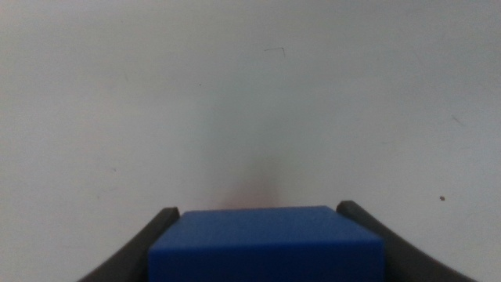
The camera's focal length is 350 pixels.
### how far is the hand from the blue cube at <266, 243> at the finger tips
2.7 cm

